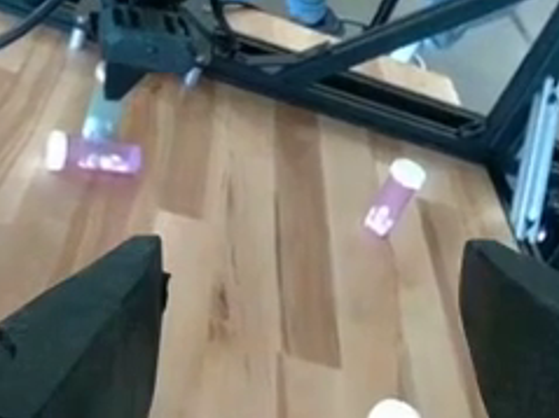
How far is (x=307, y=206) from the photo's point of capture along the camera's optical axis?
0.607m

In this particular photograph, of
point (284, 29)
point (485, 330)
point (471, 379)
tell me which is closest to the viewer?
point (485, 330)

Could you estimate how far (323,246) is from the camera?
575mm

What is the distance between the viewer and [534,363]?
0.088 meters

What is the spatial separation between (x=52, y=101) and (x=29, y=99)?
0.018 meters

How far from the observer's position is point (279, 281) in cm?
52.7

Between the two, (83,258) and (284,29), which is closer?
(83,258)

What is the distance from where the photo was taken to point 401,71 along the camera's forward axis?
2.813 feet

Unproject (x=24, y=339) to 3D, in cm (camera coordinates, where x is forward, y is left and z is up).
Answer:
(7.2, 2.4, -1.2)

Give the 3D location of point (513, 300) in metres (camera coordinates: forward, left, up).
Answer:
(0.092, -0.028, -0.011)

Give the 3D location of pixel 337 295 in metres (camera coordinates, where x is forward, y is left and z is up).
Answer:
(0.539, -0.040, -0.059)

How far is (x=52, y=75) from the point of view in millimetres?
611

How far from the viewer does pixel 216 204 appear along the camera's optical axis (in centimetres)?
56.3

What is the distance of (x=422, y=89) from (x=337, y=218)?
11.75 inches

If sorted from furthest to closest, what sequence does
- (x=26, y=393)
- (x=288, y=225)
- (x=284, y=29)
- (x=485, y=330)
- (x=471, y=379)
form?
(x=284, y=29) > (x=288, y=225) > (x=471, y=379) > (x=485, y=330) > (x=26, y=393)

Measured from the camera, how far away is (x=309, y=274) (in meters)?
0.545

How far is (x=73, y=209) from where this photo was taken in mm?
504

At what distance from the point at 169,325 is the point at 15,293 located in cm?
9.2

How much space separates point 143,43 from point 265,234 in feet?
0.585

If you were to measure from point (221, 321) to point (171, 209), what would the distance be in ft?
0.337

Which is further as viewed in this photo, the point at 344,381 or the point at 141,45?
the point at 344,381

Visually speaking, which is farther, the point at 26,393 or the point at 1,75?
the point at 1,75

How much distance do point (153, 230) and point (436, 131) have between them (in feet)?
1.132
